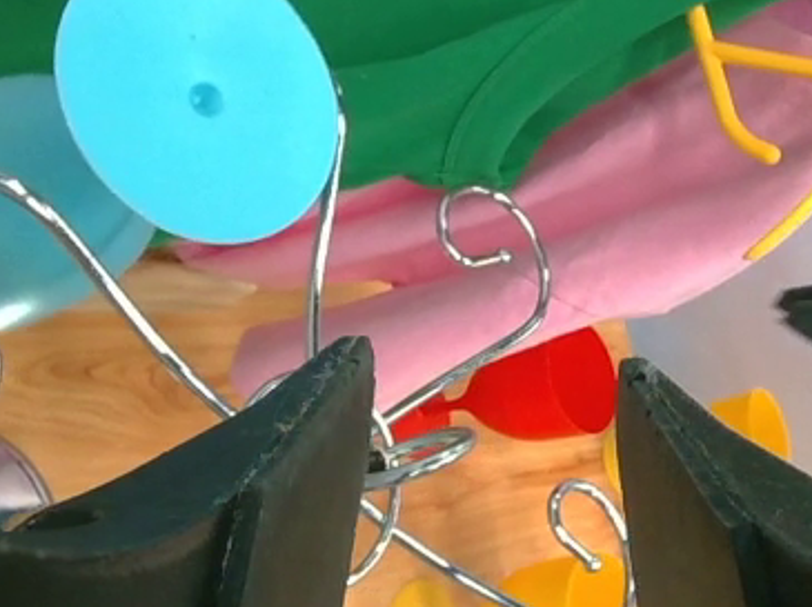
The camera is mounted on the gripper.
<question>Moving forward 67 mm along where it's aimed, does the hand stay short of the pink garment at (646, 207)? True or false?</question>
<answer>true</answer>
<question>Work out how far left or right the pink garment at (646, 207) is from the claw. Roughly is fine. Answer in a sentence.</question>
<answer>The side offset from the fingertips to the pink garment at (646, 207) works out to 58 mm to the right.</answer>
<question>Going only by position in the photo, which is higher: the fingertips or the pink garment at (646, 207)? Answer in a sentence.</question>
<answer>The pink garment at (646, 207) is higher in the photo.</answer>
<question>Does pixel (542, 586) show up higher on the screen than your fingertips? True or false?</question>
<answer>False.</answer>
